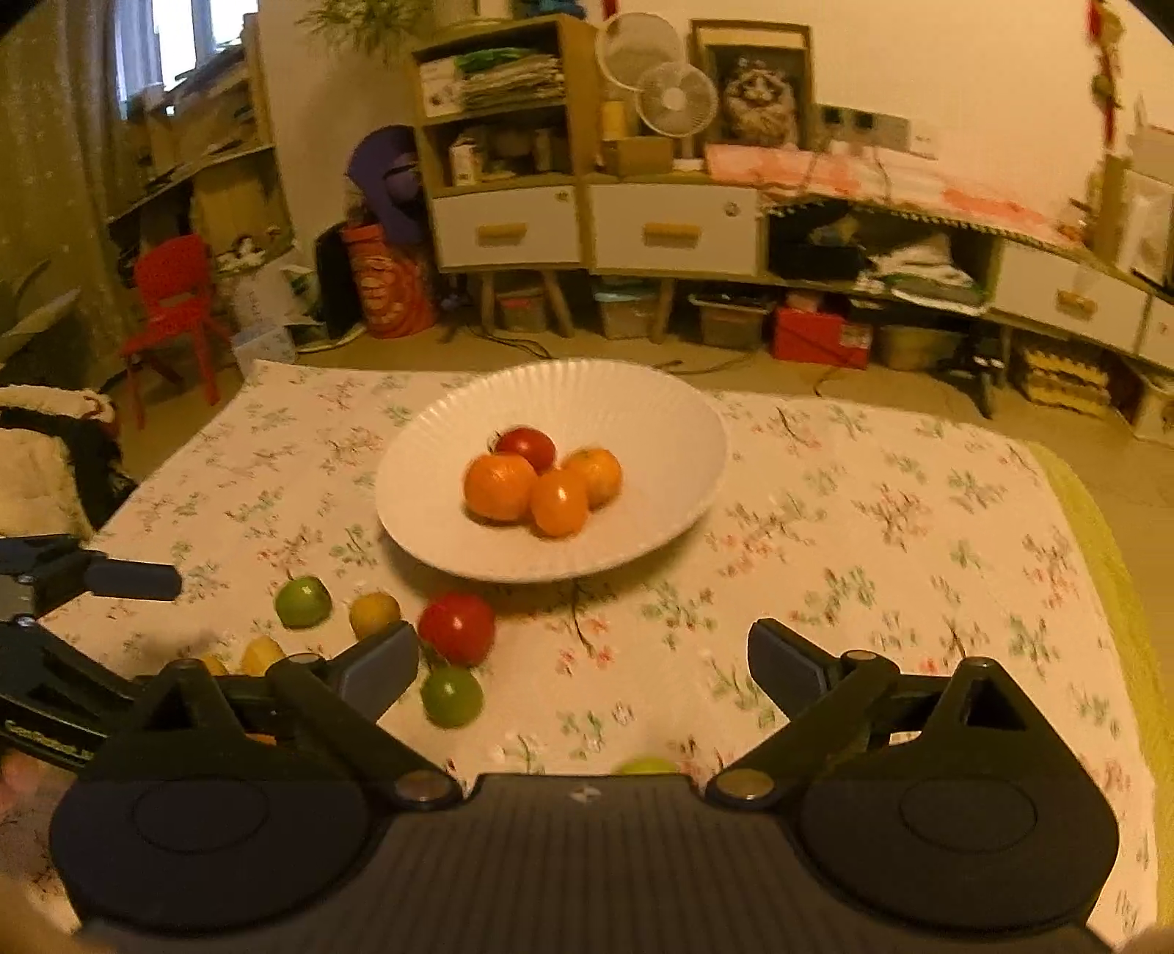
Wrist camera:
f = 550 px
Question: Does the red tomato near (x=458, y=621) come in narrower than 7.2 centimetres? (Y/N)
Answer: Y

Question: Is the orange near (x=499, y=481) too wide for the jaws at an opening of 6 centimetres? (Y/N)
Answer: N

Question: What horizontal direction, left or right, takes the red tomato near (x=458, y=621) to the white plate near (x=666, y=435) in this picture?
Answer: right

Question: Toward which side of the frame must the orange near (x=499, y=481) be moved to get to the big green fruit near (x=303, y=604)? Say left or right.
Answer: left

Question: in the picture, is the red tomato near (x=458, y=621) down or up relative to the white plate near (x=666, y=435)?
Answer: down

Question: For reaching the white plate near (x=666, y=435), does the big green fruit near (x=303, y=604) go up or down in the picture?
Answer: up

